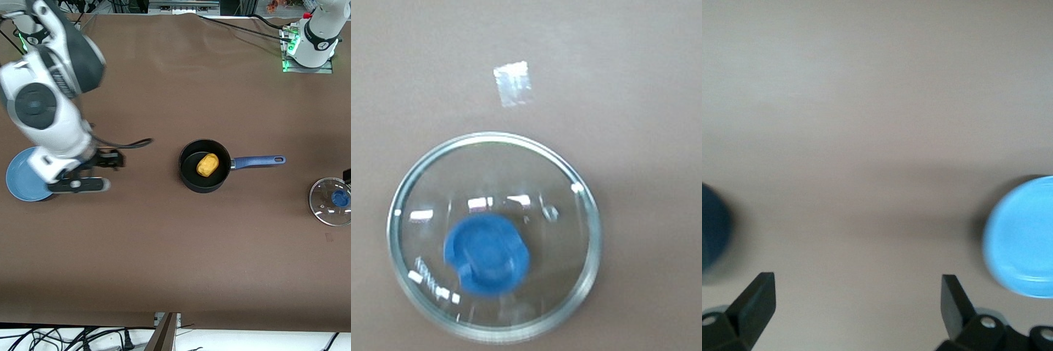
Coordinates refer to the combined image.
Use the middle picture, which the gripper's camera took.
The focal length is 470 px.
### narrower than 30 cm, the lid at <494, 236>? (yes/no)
yes

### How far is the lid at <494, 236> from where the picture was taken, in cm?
33.1

